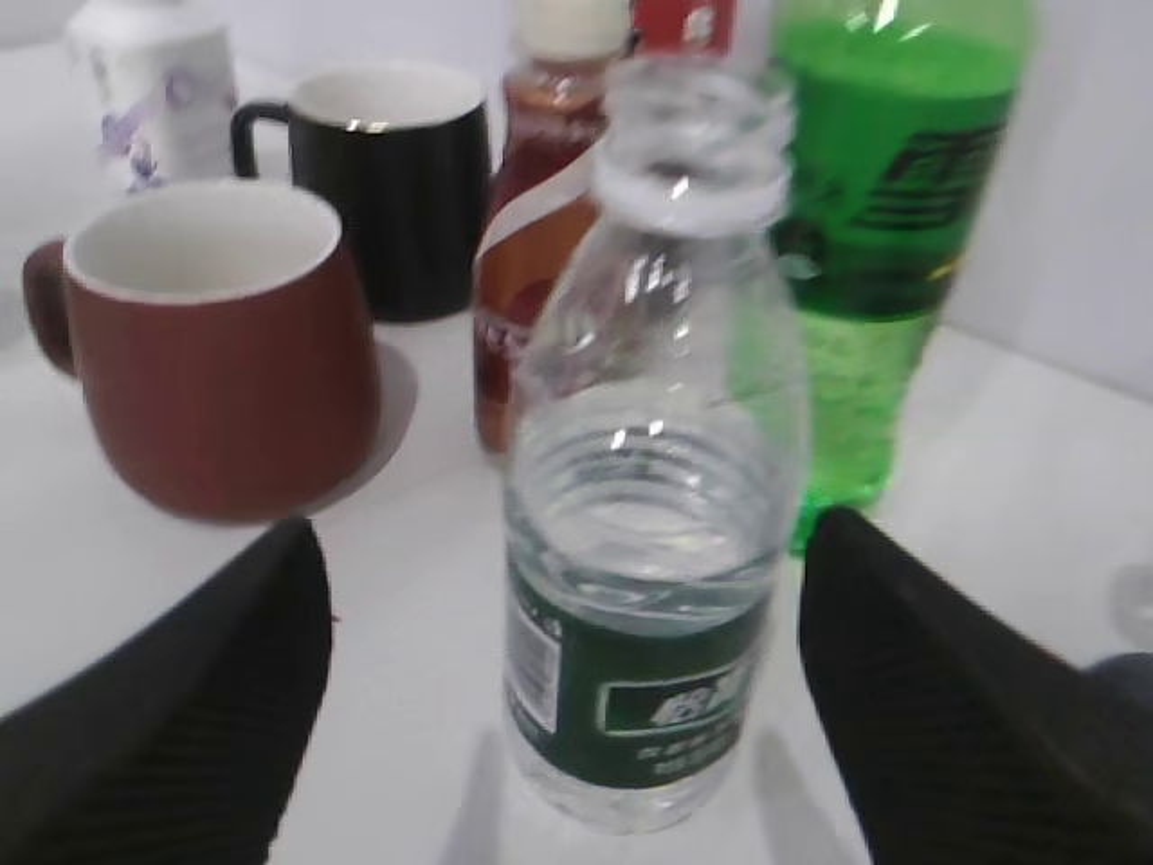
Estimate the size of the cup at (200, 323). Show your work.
Physical span ≈ 11.0 cm
Endpoints: (160, 192), (262, 519)
Span in the image = sqrt((262 - 160)^2 + (519 - 192)^2) = 343 px
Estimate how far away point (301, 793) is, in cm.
21.2
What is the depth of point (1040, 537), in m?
0.29
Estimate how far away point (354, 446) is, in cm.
29.0
